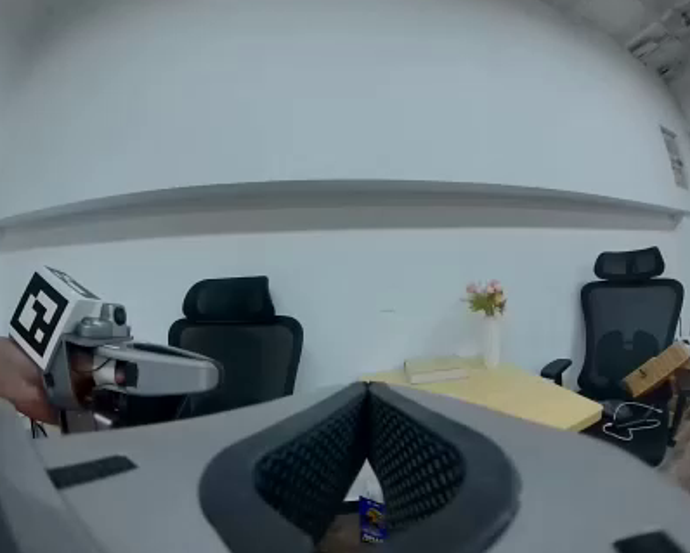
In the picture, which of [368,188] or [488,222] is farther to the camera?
[488,222]

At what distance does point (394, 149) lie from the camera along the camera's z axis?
92.5cm

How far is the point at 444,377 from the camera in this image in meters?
0.897

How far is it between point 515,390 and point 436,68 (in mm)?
1367

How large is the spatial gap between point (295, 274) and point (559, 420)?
1007 mm

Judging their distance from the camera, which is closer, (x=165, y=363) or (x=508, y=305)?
(x=165, y=363)

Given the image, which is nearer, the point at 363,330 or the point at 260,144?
the point at 260,144

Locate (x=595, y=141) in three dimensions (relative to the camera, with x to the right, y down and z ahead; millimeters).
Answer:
(1453, -784, 1012)

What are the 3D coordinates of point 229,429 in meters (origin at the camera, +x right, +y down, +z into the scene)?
(-0.035, 0.046, 0.072)

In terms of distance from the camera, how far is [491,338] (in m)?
0.924

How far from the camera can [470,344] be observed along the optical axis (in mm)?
1106

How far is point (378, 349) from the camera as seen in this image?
3.546ft

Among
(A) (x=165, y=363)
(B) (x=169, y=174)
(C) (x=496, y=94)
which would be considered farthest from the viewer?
(C) (x=496, y=94)

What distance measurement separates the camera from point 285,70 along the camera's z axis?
90.3 cm

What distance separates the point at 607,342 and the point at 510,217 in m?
0.854

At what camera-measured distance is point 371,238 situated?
3.550 ft

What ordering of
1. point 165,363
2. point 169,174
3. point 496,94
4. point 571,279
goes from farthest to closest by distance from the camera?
point 571,279 → point 496,94 → point 169,174 → point 165,363

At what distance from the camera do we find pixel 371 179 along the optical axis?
922 millimetres

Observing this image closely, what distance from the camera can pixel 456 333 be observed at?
1103mm

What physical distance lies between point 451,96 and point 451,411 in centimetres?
128.6

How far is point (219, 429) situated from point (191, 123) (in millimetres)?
1179

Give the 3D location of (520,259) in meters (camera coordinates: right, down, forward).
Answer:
(0.874, -0.078, 1.131)

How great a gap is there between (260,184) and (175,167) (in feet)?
1.132
